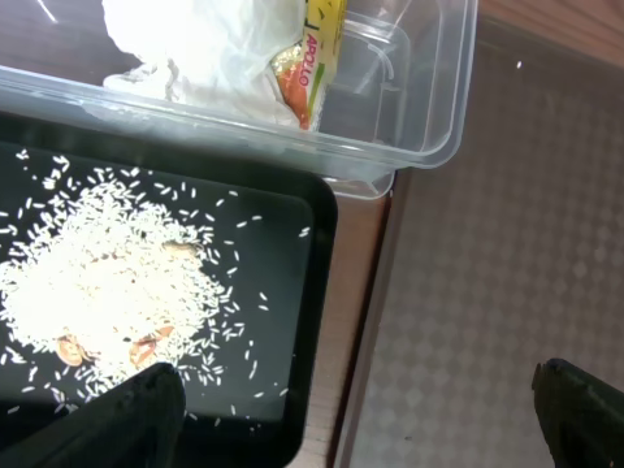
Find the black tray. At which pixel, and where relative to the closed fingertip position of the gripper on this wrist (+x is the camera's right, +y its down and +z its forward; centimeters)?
(310, 339), offset (-1.0, 4.0, 20.0)

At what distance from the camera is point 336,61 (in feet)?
0.920

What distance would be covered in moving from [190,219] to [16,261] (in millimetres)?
107

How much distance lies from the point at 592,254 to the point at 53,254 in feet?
1.331

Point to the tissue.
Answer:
[208,38]

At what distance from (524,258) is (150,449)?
318 mm

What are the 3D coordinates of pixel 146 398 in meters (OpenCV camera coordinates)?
(-0.031, 0.031, 0.083)

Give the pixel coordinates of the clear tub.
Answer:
(449, 111)

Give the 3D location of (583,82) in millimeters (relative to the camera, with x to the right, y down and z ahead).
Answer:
(240, -135, 349)

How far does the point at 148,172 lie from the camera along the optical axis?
0.298 m

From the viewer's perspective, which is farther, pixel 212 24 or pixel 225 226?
pixel 225 226

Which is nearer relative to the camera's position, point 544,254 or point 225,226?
point 225,226

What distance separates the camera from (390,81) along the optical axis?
32.0 centimetres

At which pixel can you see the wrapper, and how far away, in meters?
(313, 59), 0.279 meters

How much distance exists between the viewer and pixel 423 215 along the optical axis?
0.320m

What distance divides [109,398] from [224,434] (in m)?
0.237

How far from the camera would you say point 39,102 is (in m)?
0.229

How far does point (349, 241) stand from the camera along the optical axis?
311 mm

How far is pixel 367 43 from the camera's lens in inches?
12.70

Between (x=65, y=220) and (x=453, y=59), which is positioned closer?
(x=453, y=59)

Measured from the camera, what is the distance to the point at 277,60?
0.274m

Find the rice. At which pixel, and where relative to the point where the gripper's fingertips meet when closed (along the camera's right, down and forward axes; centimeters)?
[91,281], offset (-15.0, -0.3, 19.3)
